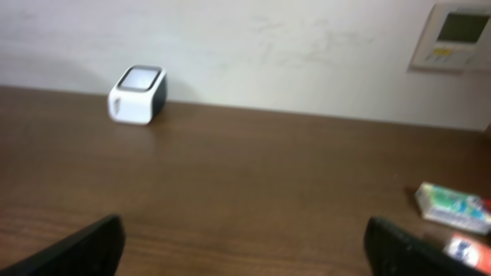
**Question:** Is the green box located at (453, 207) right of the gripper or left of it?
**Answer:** right

